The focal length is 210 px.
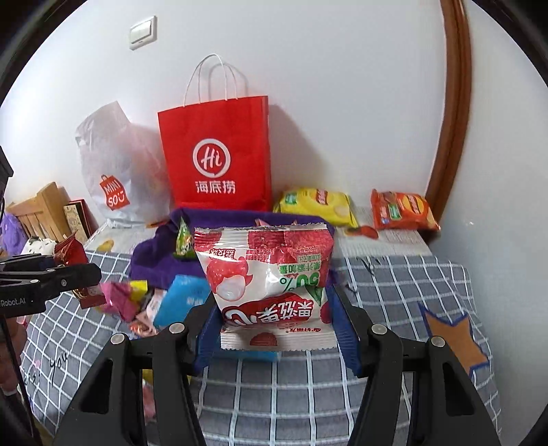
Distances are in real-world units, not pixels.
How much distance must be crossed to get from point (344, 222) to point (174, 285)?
0.358m

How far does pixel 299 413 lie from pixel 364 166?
0.525m

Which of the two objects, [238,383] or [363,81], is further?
[363,81]

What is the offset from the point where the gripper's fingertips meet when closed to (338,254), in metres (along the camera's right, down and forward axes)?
(0.113, 0.003, 0.259)

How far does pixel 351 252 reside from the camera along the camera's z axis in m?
0.392

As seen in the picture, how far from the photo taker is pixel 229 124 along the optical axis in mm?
347

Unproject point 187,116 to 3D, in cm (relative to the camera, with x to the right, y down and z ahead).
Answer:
(-17.6, -22.8, 33.9)

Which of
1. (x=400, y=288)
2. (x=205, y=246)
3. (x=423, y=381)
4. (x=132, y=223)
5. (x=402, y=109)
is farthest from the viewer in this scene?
(x=132, y=223)

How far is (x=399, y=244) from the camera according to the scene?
41.9 centimetres

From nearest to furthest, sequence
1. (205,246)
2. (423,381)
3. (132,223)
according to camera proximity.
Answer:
(423,381), (205,246), (132,223)

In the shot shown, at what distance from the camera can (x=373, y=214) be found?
48.5cm

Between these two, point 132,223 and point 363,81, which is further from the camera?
point 132,223

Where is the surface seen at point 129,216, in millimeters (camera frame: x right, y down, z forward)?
(-381, -42, 442)

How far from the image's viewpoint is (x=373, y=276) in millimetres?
338

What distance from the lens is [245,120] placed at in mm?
340

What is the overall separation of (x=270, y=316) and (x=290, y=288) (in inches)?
0.69

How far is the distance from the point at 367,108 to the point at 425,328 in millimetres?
463

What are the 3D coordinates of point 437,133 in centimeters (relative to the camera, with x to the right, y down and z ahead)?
(42.6, -26.6, 39.9)

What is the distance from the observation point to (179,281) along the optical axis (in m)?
0.257

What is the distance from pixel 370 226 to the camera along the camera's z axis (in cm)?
47.2

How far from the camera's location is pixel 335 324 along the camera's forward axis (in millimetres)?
93

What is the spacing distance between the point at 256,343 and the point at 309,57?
1.653ft

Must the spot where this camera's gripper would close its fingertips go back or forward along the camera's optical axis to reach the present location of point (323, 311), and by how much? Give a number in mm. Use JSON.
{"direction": "back", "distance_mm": 34}

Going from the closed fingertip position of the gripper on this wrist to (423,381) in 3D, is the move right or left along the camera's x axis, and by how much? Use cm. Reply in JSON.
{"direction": "right", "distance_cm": 5.0}

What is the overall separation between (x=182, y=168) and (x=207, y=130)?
0.106 m

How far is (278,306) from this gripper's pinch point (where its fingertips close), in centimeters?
4.1

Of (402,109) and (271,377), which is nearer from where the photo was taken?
(271,377)
